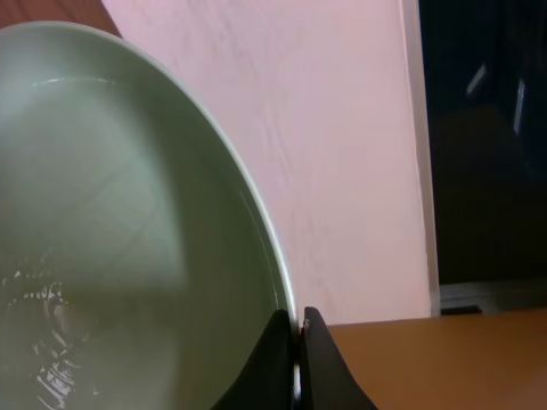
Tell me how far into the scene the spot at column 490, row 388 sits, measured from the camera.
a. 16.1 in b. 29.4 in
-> b
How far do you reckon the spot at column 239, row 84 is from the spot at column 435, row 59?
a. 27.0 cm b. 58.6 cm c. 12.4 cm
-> a
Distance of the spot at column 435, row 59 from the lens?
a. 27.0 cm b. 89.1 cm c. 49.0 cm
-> c
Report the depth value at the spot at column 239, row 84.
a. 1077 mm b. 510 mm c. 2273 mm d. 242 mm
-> b
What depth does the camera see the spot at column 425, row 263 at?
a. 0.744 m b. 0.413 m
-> a
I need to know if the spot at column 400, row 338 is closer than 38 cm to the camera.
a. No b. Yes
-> a
